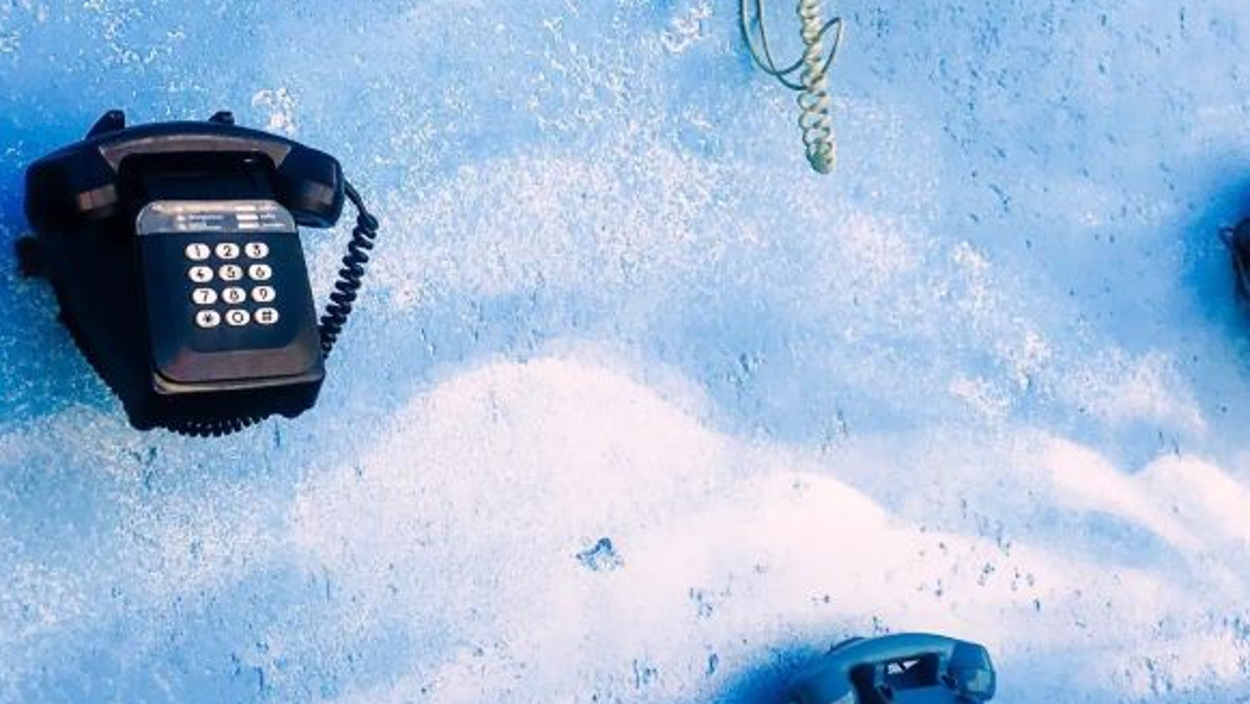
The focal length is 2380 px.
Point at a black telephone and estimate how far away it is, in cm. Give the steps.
Position in the image: (192, 268)
Edges: (46, 153), (323, 375)
Span in the image = √((323 - 46)² + (375 - 153)²) = 355 px
Real span ≈ 23.4 cm
Distance from the camera = focal length × real span / span in the image = 2380 × 23.4 / 355 = 156.9 cm
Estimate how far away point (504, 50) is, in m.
1.839
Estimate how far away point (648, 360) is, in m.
1.893
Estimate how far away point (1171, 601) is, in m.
2.180
